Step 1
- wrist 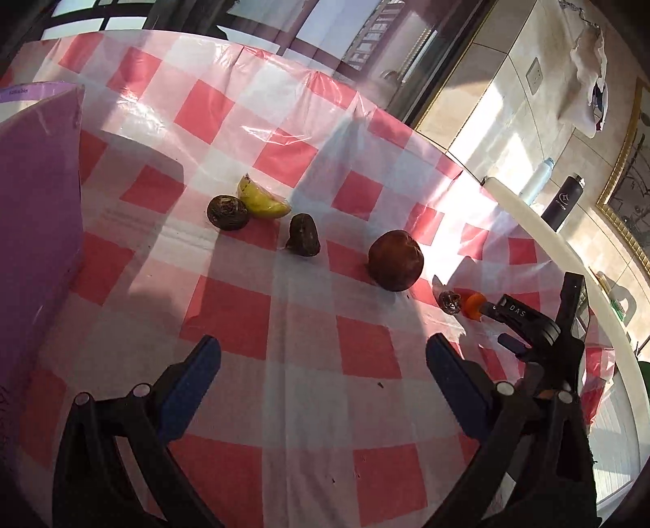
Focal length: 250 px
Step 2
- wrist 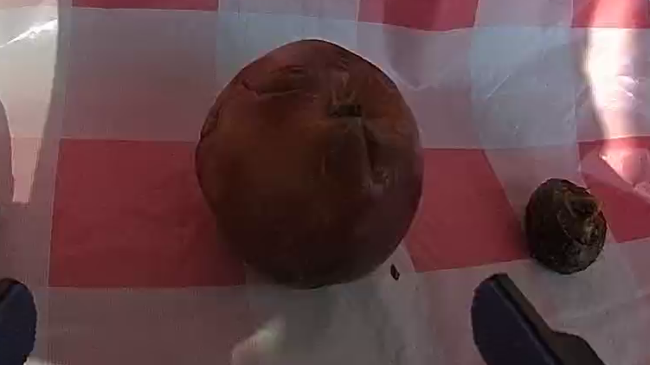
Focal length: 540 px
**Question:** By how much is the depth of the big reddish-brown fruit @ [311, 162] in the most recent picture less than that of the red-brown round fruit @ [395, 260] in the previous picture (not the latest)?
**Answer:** 12.9 cm.

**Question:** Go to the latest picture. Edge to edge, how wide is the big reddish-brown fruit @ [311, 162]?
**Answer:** 5.9 cm.

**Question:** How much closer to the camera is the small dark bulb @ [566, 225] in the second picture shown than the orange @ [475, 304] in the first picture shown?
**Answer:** 15.4 cm.

